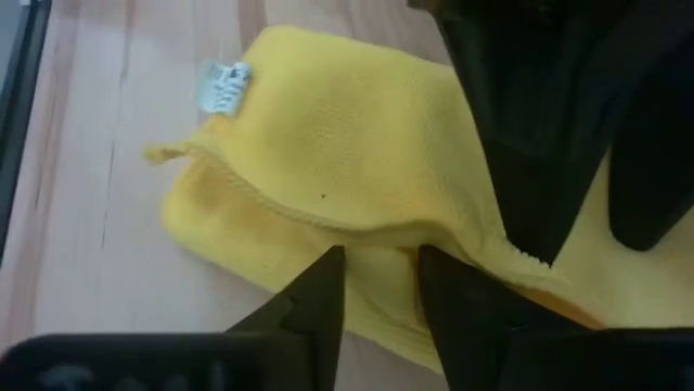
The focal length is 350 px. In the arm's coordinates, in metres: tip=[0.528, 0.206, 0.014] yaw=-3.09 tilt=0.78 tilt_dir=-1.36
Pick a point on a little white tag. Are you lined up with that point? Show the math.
Little white tag: pixel (223, 84)
Going straight down, the gripper lands at: (385, 264)
Error right in the picture ≈ -0.068 m
Error up in the picture ≈ 0.080 m
Picture right, in the arm's axes = (cos(yaw), sin(yaw)) = (cos(-3.09), sin(-3.09)) = (-0.999, -0.052)
Picture up, in the arm's axes = (-sin(yaw), cos(yaw)) = (0.052, -0.999)
Move = error right × picture right + error up × picture up = -0.068 × (-0.999, -0.052) + 0.080 × (0.052, -0.999) = (0.072, -0.076) m
New position = tip + move = (0.528, 0.206) + (0.072, -0.076) = (0.600, 0.130) m
Length of the move = √(0.072² + (-0.076)²) = 0.105 m
Lined up (within 0.02 m)? 0.105 ≥ 0.02, so no
